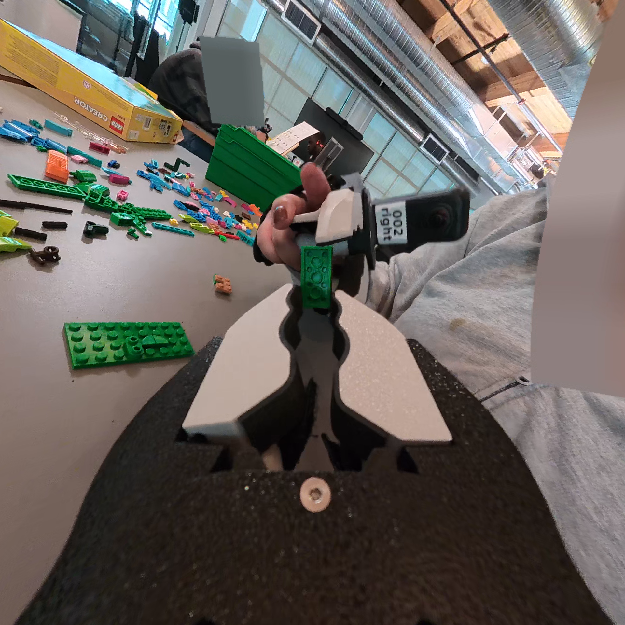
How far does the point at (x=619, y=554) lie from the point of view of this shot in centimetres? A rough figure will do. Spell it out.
Twelve centimetres

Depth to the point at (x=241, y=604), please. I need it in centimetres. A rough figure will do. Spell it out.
Four centimetres

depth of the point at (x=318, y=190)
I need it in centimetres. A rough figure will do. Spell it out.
Seventeen centimetres

